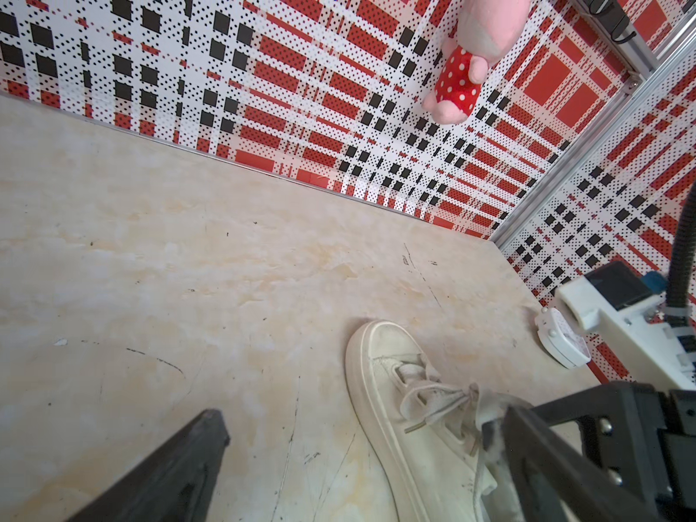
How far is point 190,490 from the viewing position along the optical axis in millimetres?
84

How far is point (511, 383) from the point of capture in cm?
42.7

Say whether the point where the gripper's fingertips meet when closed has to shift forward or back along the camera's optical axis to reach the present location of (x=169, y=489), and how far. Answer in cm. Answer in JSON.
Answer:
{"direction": "back", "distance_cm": 2.2}

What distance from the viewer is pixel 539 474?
7.7cm

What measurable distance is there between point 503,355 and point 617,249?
1.253 feet

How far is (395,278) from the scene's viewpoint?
48.0 cm

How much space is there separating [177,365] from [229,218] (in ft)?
0.667

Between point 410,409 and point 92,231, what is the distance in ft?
1.150

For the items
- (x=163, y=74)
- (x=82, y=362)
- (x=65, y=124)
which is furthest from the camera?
(x=163, y=74)

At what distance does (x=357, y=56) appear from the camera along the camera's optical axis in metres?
0.475

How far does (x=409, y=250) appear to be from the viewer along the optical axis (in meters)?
0.563

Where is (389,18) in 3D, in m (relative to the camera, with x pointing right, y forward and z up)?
(0.066, 0.446, 0.350)

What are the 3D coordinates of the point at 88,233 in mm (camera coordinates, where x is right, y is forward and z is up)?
(-258, 305, 26)

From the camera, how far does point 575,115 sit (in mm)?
619

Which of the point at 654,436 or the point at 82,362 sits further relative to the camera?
the point at 82,362

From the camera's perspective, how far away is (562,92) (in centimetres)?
57.7

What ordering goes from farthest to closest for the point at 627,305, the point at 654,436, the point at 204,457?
the point at 627,305
the point at 654,436
the point at 204,457

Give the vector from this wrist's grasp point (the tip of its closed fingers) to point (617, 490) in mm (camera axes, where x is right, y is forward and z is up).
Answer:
(52, -36, 4)

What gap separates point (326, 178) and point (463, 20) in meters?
0.339

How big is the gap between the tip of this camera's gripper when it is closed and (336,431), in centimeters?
20.7

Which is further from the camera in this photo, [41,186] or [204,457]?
[41,186]

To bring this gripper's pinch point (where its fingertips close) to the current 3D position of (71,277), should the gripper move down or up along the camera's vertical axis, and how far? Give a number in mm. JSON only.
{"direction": "up", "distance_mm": 36}

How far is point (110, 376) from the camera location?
234 mm

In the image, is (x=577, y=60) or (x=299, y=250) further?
(x=577, y=60)

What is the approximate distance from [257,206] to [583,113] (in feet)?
2.347

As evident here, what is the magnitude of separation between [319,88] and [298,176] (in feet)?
0.526

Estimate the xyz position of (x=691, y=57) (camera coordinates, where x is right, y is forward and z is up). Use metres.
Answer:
(0.667, 0.530, 0.371)
